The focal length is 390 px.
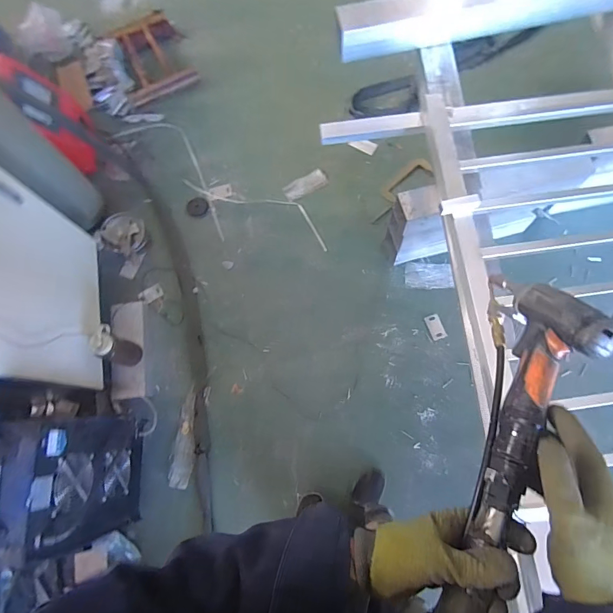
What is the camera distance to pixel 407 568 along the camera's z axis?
1.067ft

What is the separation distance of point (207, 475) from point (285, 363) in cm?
44.9

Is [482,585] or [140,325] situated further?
[140,325]

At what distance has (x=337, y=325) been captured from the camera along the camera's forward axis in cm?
138.8

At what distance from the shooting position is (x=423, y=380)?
1.313 metres

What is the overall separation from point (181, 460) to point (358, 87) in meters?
1.526

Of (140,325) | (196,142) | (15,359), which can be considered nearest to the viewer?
(15,359)

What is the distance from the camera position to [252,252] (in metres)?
1.480

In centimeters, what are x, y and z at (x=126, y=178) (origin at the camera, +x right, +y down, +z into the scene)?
(-64.0, -45.0, 147.3)

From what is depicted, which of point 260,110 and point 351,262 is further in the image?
point 260,110

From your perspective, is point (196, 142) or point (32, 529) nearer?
point (32, 529)

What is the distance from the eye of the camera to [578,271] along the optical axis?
138.1 cm

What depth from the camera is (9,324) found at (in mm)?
946

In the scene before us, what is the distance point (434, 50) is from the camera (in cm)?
121.3

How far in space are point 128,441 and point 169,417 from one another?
17.6 centimetres

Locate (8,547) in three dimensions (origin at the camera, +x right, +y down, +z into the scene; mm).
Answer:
(-601, 492, 781)

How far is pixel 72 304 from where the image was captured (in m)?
1.161

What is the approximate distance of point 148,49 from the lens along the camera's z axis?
1620 millimetres

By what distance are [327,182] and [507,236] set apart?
701 millimetres

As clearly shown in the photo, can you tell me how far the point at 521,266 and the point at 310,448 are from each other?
1044 millimetres

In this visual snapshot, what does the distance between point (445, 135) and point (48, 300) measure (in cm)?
112.3

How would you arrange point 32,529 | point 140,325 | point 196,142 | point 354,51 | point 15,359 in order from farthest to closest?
point 196,142 → point 140,325 → point 354,51 → point 15,359 → point 32,529

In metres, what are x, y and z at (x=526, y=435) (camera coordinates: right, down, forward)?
(0.216, 0.127, 0.357)
